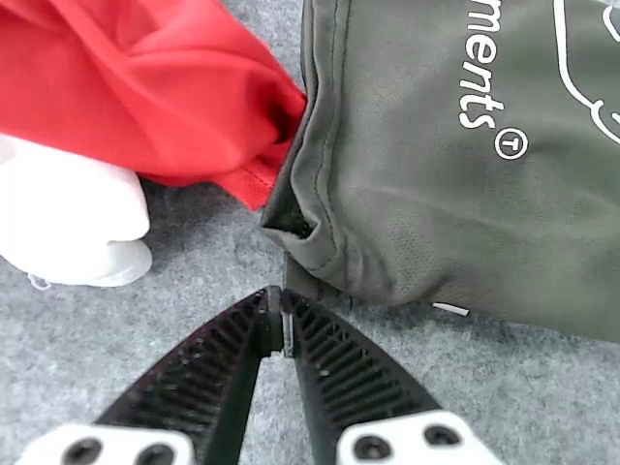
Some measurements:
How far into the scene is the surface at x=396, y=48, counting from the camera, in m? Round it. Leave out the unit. 0.17
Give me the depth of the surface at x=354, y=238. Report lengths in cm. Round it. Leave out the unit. 14
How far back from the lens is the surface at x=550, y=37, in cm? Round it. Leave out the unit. 17
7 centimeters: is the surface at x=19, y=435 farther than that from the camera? Yep.
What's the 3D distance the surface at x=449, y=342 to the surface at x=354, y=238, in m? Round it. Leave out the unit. 0.06
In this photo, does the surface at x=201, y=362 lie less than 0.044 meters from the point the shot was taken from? Nope.
